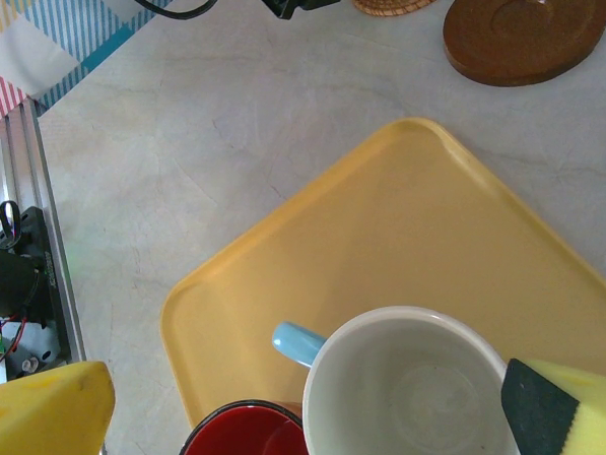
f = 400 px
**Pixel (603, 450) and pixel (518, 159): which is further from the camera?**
pixel (518, 159)

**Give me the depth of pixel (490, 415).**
about 21.3 cm

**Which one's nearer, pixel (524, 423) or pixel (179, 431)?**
pixel (524, 423)

